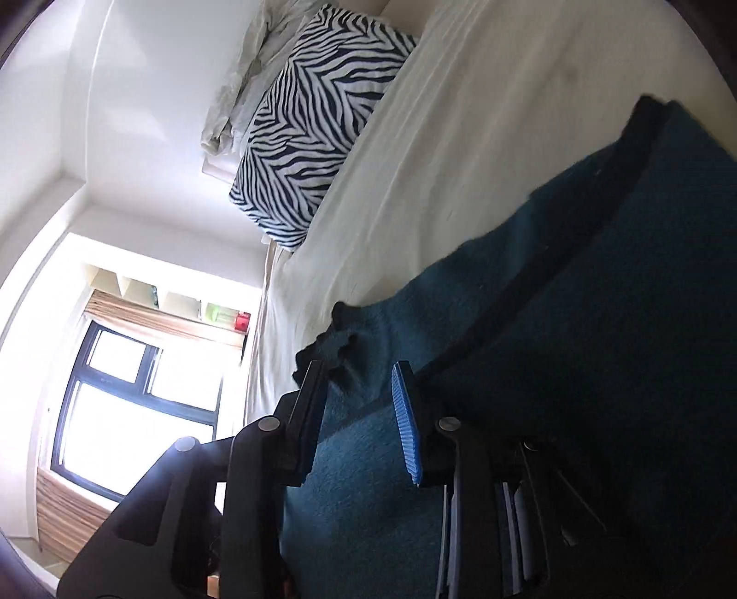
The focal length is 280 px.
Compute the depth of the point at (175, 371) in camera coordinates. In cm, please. That's 221.3 centimetres.
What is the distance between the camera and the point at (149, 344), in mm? About 2200 millimetres.
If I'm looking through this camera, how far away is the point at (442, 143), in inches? Its depth is about 7.3 inches.
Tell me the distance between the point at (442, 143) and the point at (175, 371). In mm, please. Close to 2847 millimetres.
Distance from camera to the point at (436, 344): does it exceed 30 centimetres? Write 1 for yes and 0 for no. 0
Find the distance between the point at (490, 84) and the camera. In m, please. Estimated at 0.139 metres.
